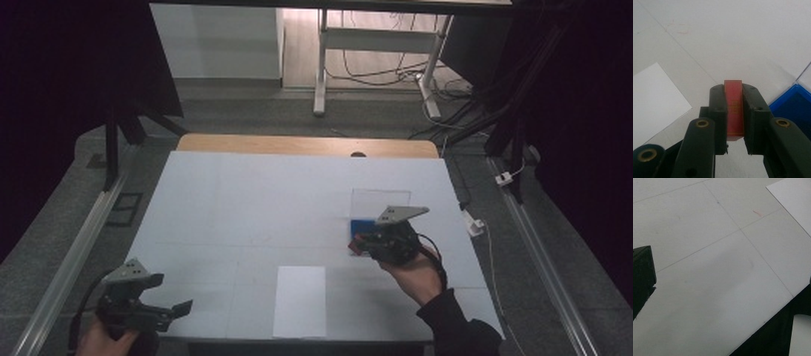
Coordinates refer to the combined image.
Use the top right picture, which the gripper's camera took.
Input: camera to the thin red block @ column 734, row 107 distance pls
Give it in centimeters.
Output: The thin red block @ column 734, row 107 sits about 9.5 cm away.
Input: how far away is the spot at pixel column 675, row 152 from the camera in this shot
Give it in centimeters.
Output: The depth is 6.5 cm.
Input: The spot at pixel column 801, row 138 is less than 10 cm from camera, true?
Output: Yes.
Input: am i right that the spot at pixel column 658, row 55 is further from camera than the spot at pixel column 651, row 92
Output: Yes.
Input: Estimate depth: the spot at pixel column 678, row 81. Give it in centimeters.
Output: Roughly 23.0 cm from the viewpoint.
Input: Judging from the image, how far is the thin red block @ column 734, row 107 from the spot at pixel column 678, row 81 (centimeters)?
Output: About 15.4 cm.
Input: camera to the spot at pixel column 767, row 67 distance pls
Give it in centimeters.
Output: Roughly 23.5 cm.
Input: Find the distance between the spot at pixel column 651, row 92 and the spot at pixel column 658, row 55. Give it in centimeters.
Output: Estimated: 7.0 cm.
